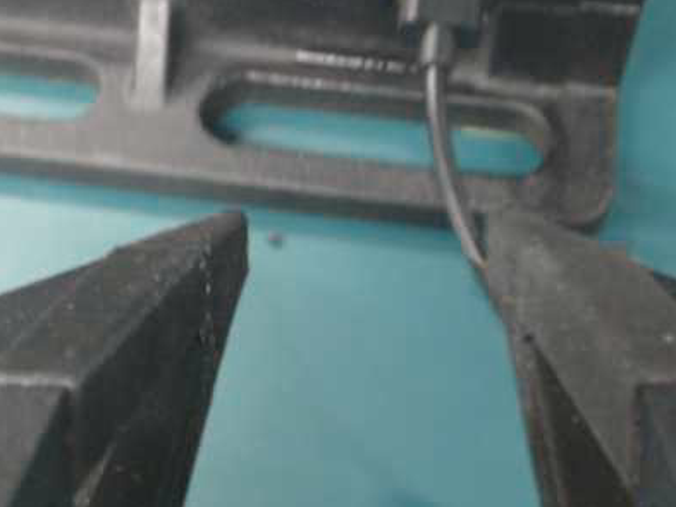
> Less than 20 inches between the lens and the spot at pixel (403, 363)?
Yep
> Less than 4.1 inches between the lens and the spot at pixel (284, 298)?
Nope
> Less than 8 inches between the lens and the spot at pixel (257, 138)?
Nope
